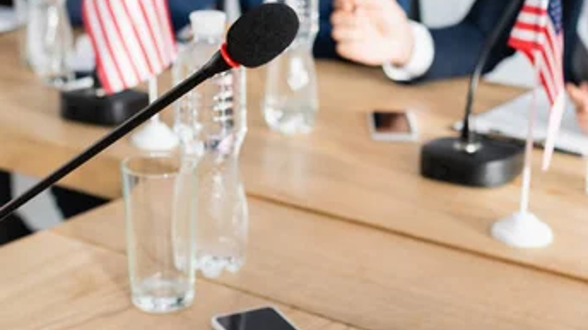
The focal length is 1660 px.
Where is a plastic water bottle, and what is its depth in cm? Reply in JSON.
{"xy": [216, 147], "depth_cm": 138.8}
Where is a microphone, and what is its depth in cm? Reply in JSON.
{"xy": [489, 147], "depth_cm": 155.6}
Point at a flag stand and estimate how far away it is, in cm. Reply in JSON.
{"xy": [525, 219], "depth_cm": 138.3}
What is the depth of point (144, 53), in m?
1.63
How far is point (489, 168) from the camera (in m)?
1.51
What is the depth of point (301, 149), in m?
1.61
